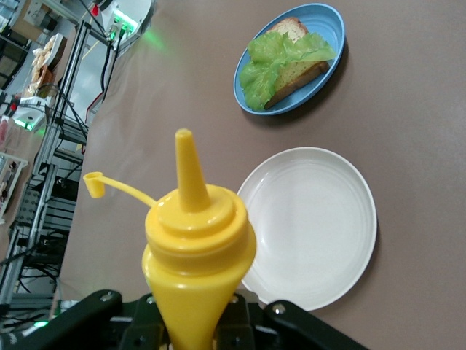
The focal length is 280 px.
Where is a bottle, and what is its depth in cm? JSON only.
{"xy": [195, 240], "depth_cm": 9.5}
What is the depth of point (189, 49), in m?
0.711
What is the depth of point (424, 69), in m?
0.328
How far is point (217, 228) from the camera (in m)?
0.096
